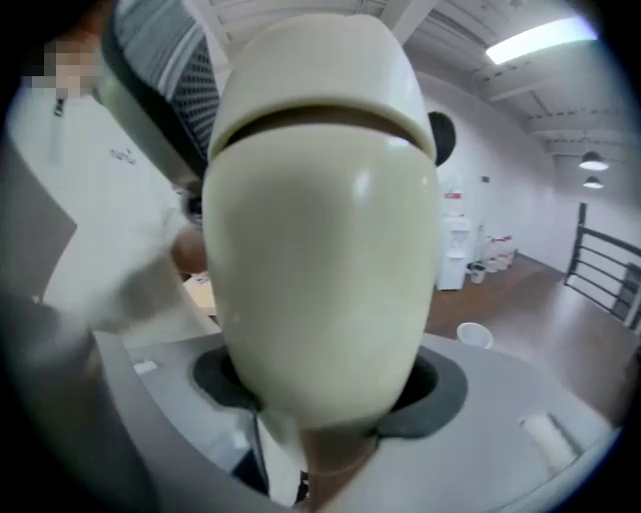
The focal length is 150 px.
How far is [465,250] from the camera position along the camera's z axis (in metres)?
1.289

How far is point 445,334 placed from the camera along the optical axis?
102.9 centimetres

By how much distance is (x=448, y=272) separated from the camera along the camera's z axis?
1.411m

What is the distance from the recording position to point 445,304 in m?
1.343

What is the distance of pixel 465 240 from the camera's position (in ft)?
4.119

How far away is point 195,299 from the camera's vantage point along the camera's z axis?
622mm

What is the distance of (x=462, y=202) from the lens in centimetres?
118.4

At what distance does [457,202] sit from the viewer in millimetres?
1204
